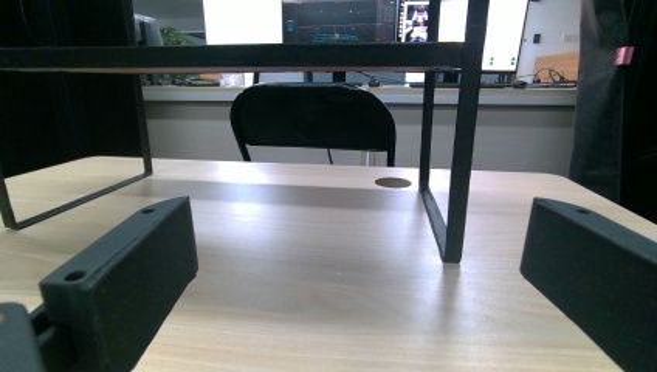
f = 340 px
Depth-wise, which is further back, pixel x=634, y=134 or pixel x=411, y=113?
Answer:
Pixel x=411, y=113 is further.
Determine whether pixel x=487, y=161 or pixel x=470, y=275 is closer to the camera.
Answer:
Closer: pixel x=470, y=275
How far is it from pixel x=332, y=349 over to pixel x=634, y=134? A rough figure will do.
Answer:
They're about 137 cm apart.
What's the range from the camera to pixel x=332, y=349? A rough figure will do.
Answer:
15 cm or so.
Find the depth of pixel x=456, y=192. A rough figure will do.
Answer:
The camera is 19 cm from pixel x=456, y=192.
What's the depth to pixel x=279, y=289? A rough figure will do.
Answer:
I'd say 19 cm.
